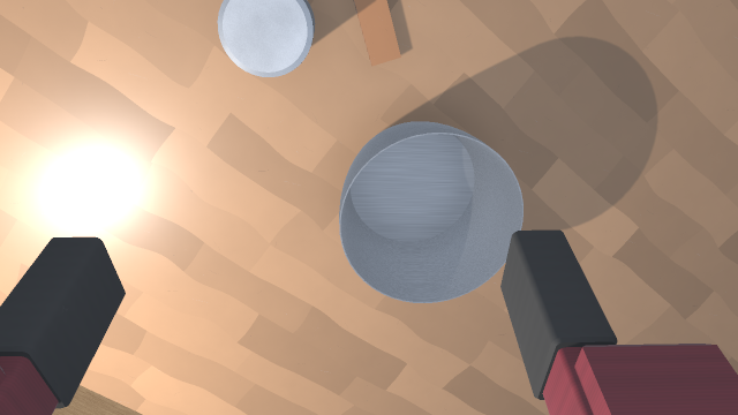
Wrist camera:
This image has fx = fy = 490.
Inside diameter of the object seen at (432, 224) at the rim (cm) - 16.1 cm
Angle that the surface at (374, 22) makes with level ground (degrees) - 0°
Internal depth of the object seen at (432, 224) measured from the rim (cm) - 10.1 cm
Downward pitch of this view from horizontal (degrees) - 67°
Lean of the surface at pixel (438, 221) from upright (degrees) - 90°
